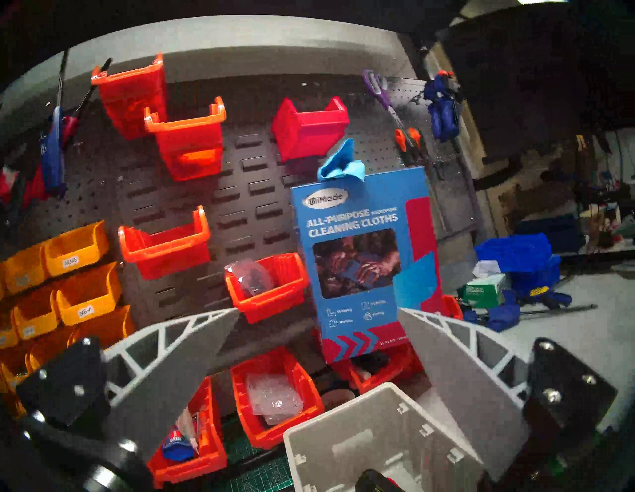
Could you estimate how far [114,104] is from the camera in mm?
278

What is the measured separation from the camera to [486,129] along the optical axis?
20.46 inches

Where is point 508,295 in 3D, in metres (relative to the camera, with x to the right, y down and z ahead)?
(0.494, 0.125, 0.563)

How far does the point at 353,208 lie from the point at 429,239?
11.6cm

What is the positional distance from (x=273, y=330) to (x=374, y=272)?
257 millimetres

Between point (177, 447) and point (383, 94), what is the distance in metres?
0.746

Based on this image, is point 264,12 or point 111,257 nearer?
point 111,257

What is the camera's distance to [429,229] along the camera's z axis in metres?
0.323

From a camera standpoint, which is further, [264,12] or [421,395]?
[264,12]

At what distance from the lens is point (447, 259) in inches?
30.18

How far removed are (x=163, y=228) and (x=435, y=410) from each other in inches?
22.26

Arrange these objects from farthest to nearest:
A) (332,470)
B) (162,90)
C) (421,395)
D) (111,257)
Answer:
(421,395), (111,257), (162,90), (332,470)

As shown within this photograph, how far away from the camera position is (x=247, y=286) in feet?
1.087

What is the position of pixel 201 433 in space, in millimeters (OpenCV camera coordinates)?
(-157, 255, 286)

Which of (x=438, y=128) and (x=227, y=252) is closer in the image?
(x=227, y=252)

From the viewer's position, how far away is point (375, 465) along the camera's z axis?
0.911 feet

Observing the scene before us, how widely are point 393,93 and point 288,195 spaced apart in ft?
1.580

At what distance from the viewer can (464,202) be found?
0.732m

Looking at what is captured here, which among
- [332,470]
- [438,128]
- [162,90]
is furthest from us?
[438,128]

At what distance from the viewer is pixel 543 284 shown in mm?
554

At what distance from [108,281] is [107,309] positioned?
4.0cm

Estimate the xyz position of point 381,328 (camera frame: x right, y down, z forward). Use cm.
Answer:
(8.8, 11.0, 32.0)

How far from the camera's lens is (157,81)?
288 millimetres
